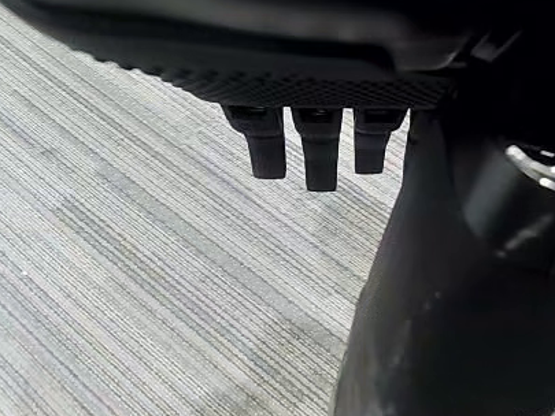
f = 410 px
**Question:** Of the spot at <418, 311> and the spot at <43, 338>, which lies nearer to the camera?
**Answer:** the spot at <418, 311>

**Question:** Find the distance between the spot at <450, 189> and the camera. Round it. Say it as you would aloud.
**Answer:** seven centimetres

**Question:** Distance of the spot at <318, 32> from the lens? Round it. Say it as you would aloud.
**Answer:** six centimetres

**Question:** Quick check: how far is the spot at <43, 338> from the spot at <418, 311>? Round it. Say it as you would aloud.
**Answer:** fifty-nine centimetres

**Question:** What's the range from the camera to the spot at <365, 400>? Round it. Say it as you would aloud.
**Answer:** ten centimetres

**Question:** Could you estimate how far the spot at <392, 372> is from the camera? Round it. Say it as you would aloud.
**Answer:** nine centimetres

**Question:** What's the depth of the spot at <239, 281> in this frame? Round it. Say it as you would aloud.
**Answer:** fifty-six centimetres

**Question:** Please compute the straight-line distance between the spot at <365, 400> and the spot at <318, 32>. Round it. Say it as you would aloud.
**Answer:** eight centimetres

